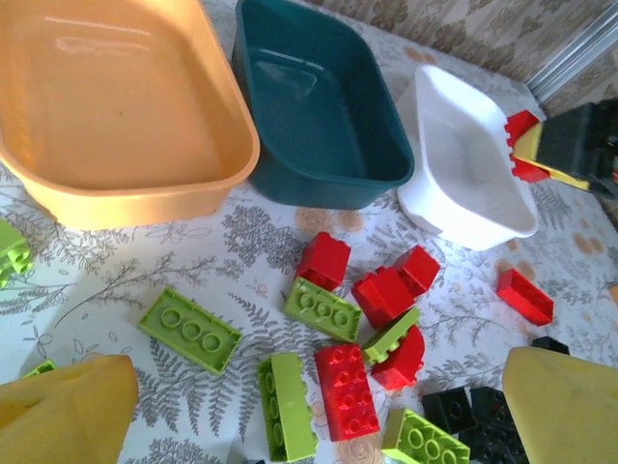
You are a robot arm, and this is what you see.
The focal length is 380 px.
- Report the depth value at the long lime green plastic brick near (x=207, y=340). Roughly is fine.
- 26 centimetres
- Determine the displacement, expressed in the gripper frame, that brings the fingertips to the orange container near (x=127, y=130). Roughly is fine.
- left: 16 centimetres, up: 1 centimetre and forward: 25 centimetres
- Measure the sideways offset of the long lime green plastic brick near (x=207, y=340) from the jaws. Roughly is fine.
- left: 7 centimetres
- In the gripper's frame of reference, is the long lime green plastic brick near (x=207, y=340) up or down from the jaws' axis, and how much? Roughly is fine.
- down: 11 centimetres
